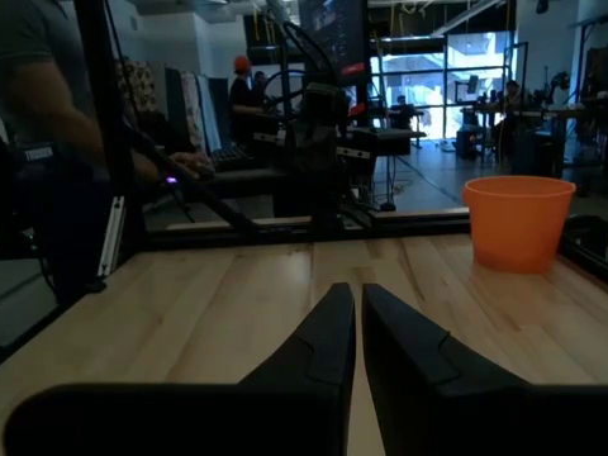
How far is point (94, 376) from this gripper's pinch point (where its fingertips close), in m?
0.403

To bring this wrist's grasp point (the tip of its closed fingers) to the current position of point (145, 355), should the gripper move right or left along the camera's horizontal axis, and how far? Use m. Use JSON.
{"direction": "left", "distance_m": 0.186}

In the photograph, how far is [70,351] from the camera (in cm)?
46.5

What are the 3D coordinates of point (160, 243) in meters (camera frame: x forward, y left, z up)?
(0.784, 0.270, -0.030)

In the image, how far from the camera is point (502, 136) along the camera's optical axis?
4986 mm

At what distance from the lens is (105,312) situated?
55.6 cm

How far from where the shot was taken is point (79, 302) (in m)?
0.589

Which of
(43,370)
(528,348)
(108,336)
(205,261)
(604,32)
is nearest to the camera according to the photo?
(528,348)

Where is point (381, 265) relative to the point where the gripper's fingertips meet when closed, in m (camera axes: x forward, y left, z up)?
(0.527, -0.107, -0.039)

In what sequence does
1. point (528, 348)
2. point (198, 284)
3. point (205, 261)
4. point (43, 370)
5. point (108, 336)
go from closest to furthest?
1. point (528, 348)
2. point (43, 370)
3. point (108, 336)
4. point (198, 284)
5. point (205, 261)

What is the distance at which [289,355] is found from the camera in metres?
0.067

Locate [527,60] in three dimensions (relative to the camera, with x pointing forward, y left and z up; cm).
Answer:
(512.9, -286.0, 214.6)

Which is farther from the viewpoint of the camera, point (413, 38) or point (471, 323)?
point (413, 38)

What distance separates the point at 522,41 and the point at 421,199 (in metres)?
3.033

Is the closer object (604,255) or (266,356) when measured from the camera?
(266,356)

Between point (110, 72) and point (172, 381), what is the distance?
542 millimetres

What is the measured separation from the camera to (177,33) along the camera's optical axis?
4.930m

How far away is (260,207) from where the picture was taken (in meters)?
1.223

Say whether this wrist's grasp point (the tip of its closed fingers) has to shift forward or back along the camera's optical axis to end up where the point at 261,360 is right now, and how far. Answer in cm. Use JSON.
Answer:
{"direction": "forward", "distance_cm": 31.2}

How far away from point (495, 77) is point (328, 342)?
19.685 ft

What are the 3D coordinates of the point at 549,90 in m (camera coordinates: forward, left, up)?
(4.923, -3.017, 1.691)

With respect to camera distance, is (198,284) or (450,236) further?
(450,236)

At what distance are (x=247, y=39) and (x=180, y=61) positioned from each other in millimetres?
852

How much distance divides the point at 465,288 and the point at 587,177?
4.706 m

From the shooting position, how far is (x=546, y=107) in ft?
16.036

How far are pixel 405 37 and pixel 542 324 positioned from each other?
5428 mm

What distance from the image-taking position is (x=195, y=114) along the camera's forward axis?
15.609ft
